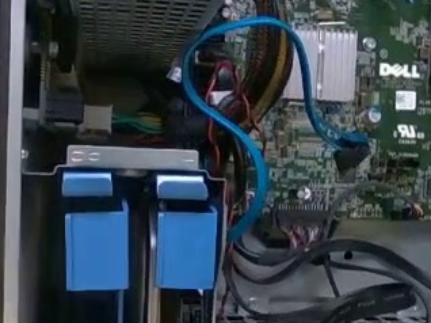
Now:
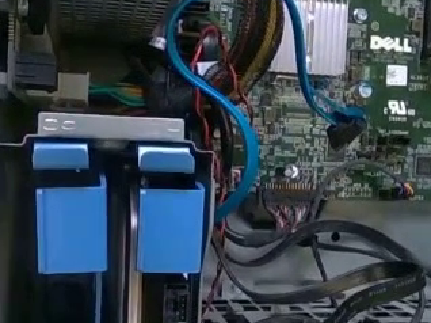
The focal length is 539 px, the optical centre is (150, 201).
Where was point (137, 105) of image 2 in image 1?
[156, 132]
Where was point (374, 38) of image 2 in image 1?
[383, 65]
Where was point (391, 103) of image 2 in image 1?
[400, 127]
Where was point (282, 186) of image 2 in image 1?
[295, 207]
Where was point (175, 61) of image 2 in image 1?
[190, 95]
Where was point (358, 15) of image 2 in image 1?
[367, 44]
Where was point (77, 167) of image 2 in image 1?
[102, 194]
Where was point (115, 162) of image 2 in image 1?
[136, 186]
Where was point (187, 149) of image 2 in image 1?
[201, 178]
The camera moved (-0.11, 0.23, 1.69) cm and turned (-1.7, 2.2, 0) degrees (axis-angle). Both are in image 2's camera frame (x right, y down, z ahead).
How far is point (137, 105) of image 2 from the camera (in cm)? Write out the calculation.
Match in image 1: (156, 132)
Lens distortion: small
Corrected for the turn = (156, 132) rotated by (1.7, -2.2, 0) degrees = (135, 116)
Shift in y = 116 − 105 = 11 px
Pixels from centre = 116 − 201 = -85 px
Depth = (focal length × move down − pixels from centre × move ahead) ÷ shift = (539 × 0.23 − (-85) × 1.69) ÷ 11 = (123.97 − (-143.65)) ÷ 11 = 267.62 ÷ 11 = 24.3 cm
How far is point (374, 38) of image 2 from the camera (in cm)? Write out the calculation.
Match in image 1: (383, 65)
Lens distortion: small
Corrected for the turn = (383, 65) rotated by (1.7, -2.2, 0) degrees = (361, 50)
Shift in x = 361 − 374 = -13 px
Pixels from centre = 361 − 150 = 211 px
Depth = (focal length × move right − pixels from centre × move ahead) ÷ shift = (539 × (-0.11) − 211 × 1.69) ÷ (-13) = (-59.29 − 356.59) ÷ (-13) = -415.88 ÷ (-13) = 32.0 cm
